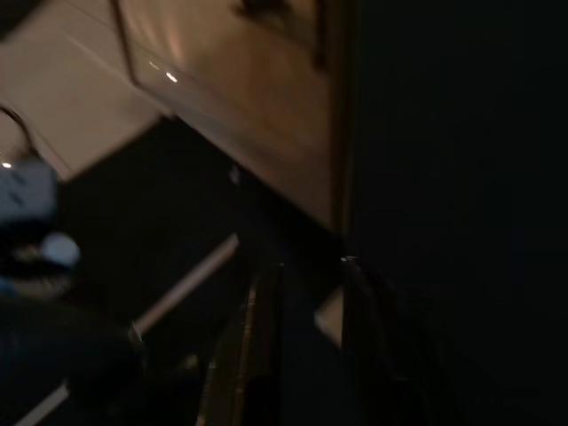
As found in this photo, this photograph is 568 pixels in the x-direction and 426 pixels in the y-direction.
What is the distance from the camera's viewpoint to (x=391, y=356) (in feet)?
0.238

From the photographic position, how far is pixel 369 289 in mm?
85

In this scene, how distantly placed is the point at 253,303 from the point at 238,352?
15 millimetres

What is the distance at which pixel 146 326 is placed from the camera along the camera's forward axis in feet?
2.724

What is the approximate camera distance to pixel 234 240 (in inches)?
36.93

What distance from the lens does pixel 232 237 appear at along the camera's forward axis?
944 millimetres

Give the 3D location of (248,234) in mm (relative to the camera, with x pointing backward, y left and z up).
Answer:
(-948, 91, -71)

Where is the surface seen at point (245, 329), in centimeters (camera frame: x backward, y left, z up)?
(-7.8, 0.8, -2.6)

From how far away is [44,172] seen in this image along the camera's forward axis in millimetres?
337

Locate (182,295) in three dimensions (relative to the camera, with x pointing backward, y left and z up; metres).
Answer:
(-0.864, 0.243, -0.210)

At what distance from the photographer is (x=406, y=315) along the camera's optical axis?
0.081 m

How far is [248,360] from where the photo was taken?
0.071 m

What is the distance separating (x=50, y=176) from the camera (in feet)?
1.120

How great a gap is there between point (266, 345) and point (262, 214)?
91.2 centimetres
